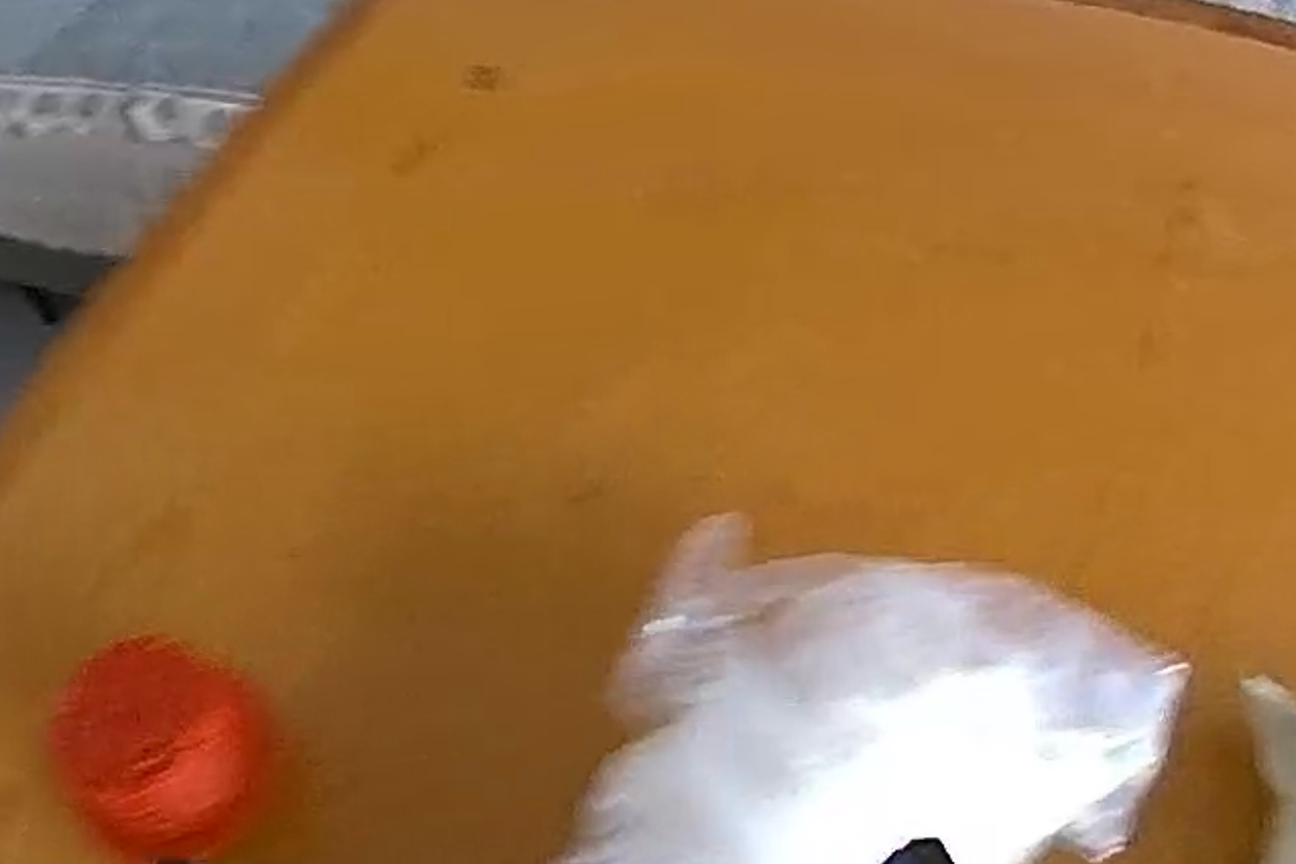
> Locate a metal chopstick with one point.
I can't see the metal chopstick here.
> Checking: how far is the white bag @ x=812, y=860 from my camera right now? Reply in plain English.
The range from the camera to the white bag @ x=812, y=860 is 159mm.
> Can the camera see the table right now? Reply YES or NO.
YES
